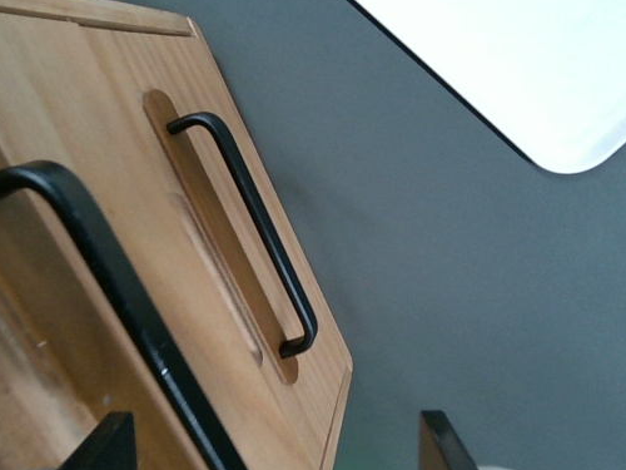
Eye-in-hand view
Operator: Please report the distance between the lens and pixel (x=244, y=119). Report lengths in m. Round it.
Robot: 0.41 m.
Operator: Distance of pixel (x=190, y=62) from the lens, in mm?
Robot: Around 355 mm.
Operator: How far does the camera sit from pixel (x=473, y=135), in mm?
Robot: 378 mm or so.
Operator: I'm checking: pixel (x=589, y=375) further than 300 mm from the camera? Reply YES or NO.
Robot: YES.
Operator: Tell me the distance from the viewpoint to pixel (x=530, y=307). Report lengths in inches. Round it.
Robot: 16 in from the camera.
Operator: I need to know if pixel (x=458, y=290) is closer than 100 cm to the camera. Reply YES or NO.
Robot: YES.
